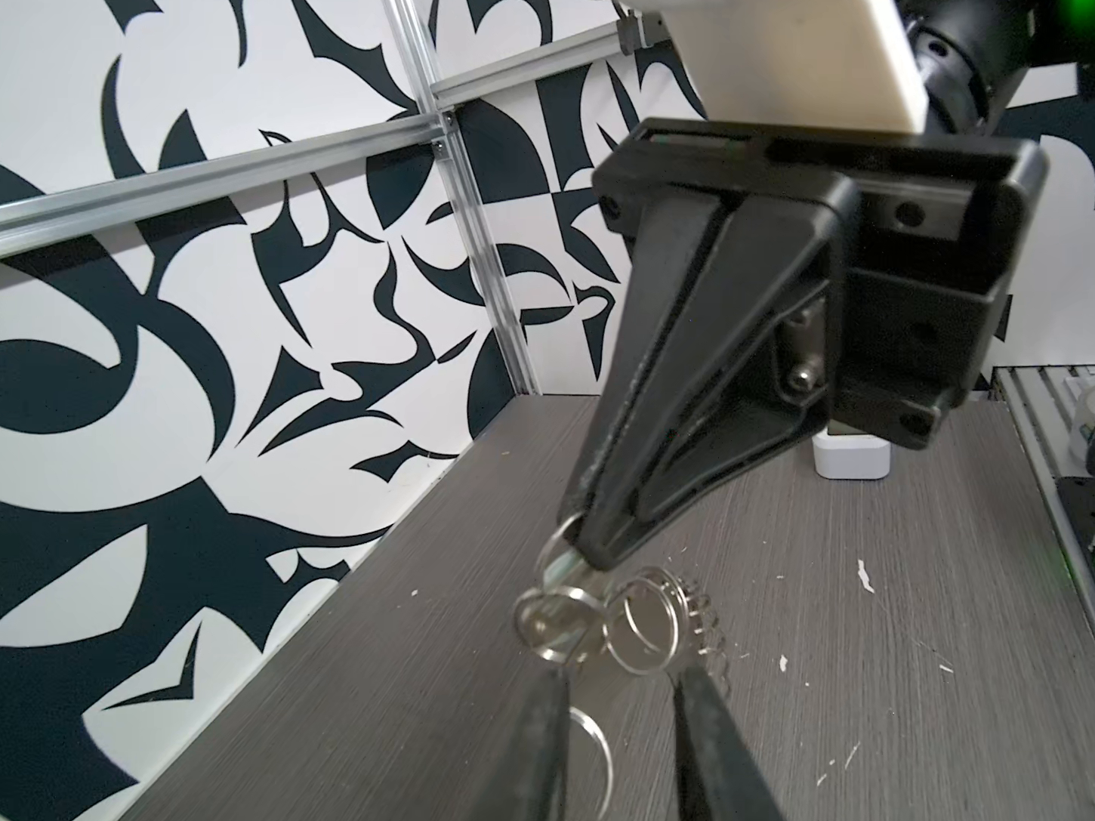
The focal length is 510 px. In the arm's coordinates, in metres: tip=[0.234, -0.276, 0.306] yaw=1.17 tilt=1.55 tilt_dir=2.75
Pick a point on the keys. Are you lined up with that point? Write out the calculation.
Keys: pixel (553, 616)
Spot straight below the gripper: below the picture
Offset right in the picture ≈ -0.014 m
Offset up in the picture ≈ 0.019 m
Picture right, in the arm's axes = (cos(yaw), sin(yaw)) = (cos(1.17), sin(1.17)) = (0.390, 0.921)
Picture up, in the arm's axes = (-sin(yaw), cos(yaw)) = (-0.921, 0.390)
Move = offset right × picture right + offset up × picture up = -0.014 × (0.390, 0.921) + 0.019 × (-0.921, 0.390) = (-0.023, -0.005) m
New position = tip + move = (0.234, -0.276) + (-0.023, -0.005) = (0.211, -0.281) m
Length of the move = √((-0.023)² + (-0.005)²) = 0.024 m
Lined up (within 0.02 m)? 0.024 ≥ 0.02, so no
